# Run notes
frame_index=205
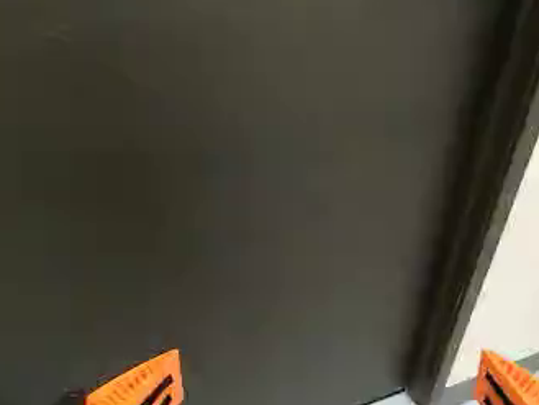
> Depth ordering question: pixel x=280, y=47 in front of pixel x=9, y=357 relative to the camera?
Yes
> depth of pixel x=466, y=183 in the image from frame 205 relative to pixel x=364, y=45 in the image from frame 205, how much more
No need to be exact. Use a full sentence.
Relative to pixel x=364, y=45 in the image from frame 205, pixel x=466, y=183 in the image from frame 205 is further back by 14cm.
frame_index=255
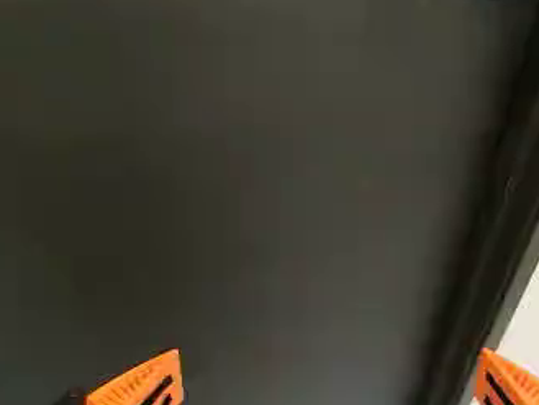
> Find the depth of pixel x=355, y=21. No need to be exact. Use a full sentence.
Relative to the camera, pixel x=355, y=21 sits at a depth of 37cm.
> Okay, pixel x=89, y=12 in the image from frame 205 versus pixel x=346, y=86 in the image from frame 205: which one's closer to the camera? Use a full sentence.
Of the two, pixel x=89, y=12 in the image from frame 205 and pixel x=346, y=86 in the image from frame 205, the one nearest the camera is pixel x=89, y=12 in the image from frame 205.
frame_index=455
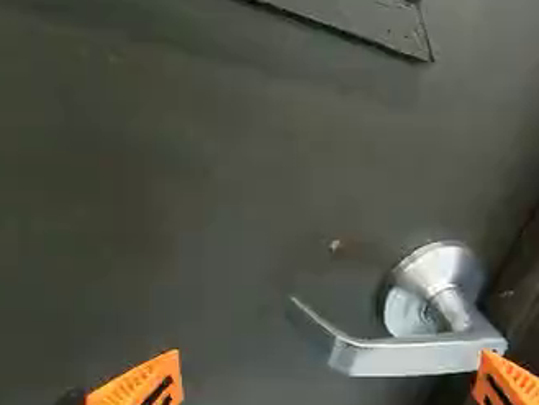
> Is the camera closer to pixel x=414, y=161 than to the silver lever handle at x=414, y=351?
No
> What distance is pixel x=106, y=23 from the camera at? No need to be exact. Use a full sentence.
Relative to the camera, pixel x=106, y=23 sits at a depth of 18cm.
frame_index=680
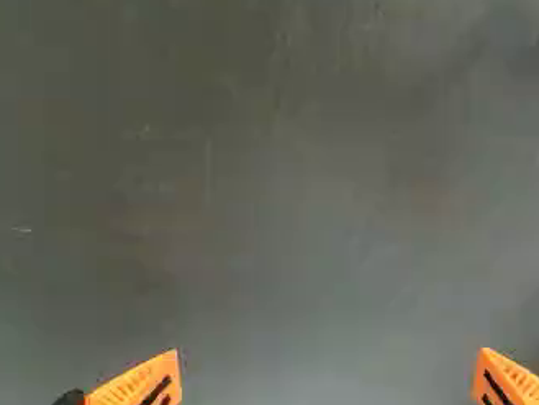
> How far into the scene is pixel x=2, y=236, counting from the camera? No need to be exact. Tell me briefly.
The estimated depth of pixel x=2, y=236 from the camera is 17cm.
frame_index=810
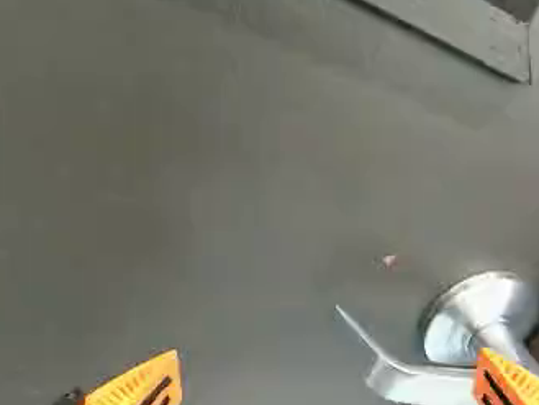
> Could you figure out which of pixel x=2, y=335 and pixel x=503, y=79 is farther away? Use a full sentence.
Between pixel x=2, y=335 and pixel x=503, y=79, the greater distance from the camera belongs to pixel x=2, y=335.
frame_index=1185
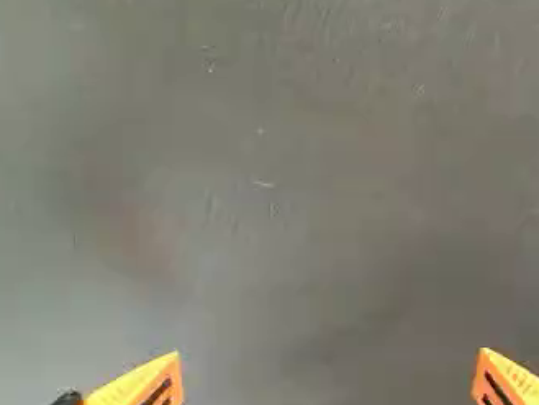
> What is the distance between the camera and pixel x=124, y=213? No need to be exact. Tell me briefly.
Measured from the camera, pixel x=124, y=213 is 18cm away.
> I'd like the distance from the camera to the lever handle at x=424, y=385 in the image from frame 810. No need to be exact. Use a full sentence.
The depth of the lever handle at x=424, y=385 in the image from frame 810 is 18cm.
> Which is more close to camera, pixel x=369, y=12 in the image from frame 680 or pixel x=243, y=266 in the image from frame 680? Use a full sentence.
Of pixel x=369, y=12 in the image from frame 680 and pixel x=243, y=266 in the image from frame 680, the lower depth value goes to pixel x=369, y=12 in the image from frame 680.
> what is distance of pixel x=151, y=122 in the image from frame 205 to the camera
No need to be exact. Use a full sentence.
Pixel x=151, y=122 in the image from frame 205 appears at a camera distance of 51cm.
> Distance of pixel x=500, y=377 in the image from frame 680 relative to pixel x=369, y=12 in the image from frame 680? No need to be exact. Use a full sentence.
The segment joining pixel x=369, y=12 in the image from frame 680 and pixel x=500, y=377 in the image from frame 680 has a length of 14cm.
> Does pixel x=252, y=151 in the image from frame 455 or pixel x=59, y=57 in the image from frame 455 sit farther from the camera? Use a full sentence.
Comparing pixel x=252, y=151 in the image from frame 455 with pixel x=59, y=57 in the image from frame 455, the object at greater depth is pixel x=252, y=151 in the image from frame 455.
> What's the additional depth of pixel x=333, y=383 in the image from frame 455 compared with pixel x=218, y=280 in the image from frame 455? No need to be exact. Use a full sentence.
Pixel x=333, y=383 in the image from frame 455 is farther from the camera than pixel x=218, y=280 in the image from frame 455 by 6cm.
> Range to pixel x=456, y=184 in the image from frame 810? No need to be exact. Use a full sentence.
The distance from the camera to pixel x=456, y=184 in the image from frame 810 comes out to 21cm.
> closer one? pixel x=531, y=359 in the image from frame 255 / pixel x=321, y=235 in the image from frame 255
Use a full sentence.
Between pixel x=531, y=359 in the image from frame 255 and pixel x=321, y=235 in the image from frame 255, the one that comes first in depth is pixel x=321, y=235 in the image from frame 255.
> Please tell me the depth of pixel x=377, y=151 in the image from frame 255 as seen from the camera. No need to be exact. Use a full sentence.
Pixel x=377, y=151 in the image from frame 255 lies at roughly 44cm from the camera.
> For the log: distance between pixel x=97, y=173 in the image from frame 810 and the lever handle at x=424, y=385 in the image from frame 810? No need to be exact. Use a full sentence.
The distance from pixel x=97, y=173 in the image from frame 810 to the lever handle at x=424, y=385 in the image from frame 810 is 19cm.
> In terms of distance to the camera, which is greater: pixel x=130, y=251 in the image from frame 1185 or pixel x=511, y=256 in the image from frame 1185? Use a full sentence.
Comparing pixel x=511, y=256 in the image from frame 1185 and pixel x=130, y=251 in the image from frame 1185, the more distant object is pixel x=511, y=256 in the image from frame 1185.
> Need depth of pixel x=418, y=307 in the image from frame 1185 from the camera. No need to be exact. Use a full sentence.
Pixel x=418, y=307 in the image from frame 1185 lies at roughly 24cm from the camera.
